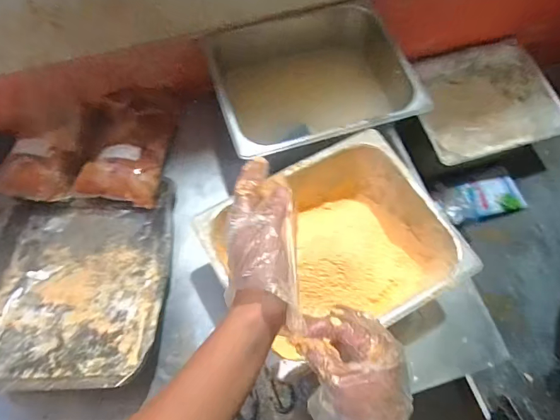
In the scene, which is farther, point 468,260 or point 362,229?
point 362,229

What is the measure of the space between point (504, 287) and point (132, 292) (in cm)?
77.6

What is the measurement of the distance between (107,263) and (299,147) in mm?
375

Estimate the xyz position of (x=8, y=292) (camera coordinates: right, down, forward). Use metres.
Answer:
(-0.426, 0.130, 0.601)

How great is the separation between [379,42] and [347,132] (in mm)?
222

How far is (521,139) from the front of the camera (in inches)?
35.77

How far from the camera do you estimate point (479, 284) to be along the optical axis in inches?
35.15

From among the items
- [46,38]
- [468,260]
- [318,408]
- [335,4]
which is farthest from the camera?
[335,4]

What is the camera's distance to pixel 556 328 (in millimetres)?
874

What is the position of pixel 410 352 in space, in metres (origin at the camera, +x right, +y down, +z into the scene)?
(0.212, 0.234, 0.648)

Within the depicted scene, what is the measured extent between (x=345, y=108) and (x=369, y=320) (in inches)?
21.33

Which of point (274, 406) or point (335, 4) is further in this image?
point (335, 4)

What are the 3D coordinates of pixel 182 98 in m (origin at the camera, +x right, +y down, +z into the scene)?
(-0.193, -0.216, 0.800)

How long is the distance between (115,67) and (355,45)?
438mm

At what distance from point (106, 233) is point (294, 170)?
355 millimetres

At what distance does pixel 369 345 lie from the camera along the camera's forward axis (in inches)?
13.40

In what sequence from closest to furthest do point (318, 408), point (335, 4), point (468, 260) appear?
point (318, 408)
point (468, 260)
point (335, 4)

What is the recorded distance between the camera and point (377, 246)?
676 mm

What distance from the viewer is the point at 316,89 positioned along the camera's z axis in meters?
0.80

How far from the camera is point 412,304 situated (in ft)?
1.78

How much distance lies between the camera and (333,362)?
1.092 feet

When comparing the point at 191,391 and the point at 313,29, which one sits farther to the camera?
the point at 313,29

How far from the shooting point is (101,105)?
74.7cm
